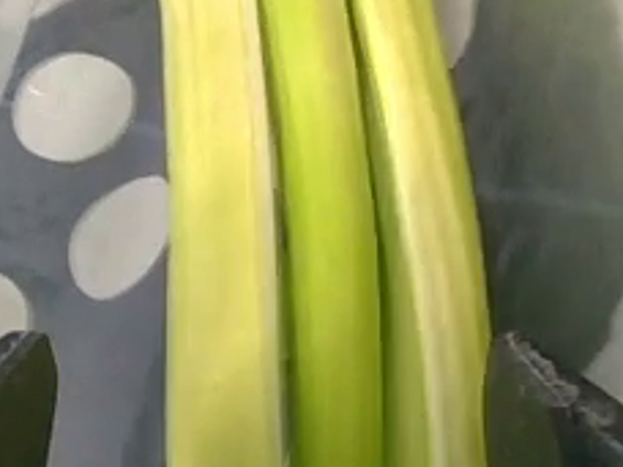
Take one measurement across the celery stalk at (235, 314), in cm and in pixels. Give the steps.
True size ≈ 1.7 cm
Edge pixels: (167, 318), (278, 313)
Apparent size = √((278 - 167)² + (318 - 313)²) = 111 px
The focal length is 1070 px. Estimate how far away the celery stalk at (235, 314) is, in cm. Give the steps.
Distance from the camera = focal length · true size / apparent size = 1070 · 1.7 / 111 = 16.4 cm
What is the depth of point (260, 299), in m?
0.162
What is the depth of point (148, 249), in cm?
25.2
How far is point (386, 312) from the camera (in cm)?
16.7
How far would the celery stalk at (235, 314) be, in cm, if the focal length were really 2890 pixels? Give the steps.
Distance from the camera = focal length · true size / apparent size = 2890 · 1.7 / 111 = 44.3 cm
